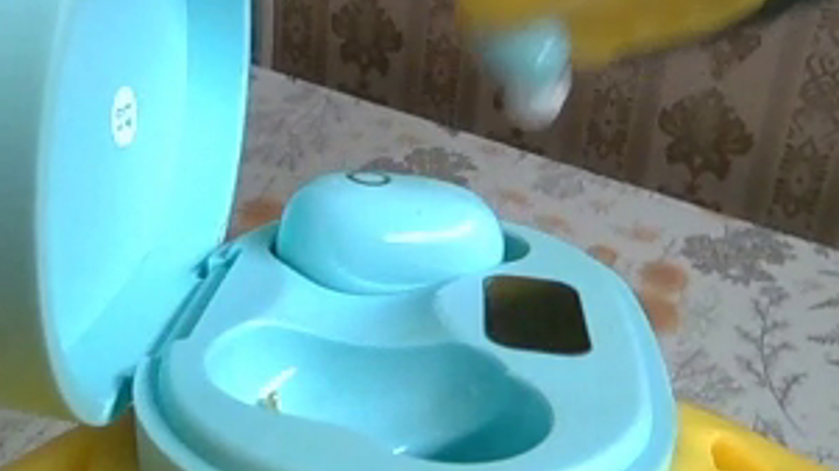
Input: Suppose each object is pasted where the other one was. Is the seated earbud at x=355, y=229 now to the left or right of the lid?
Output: left
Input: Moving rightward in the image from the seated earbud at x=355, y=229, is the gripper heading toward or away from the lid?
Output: away from
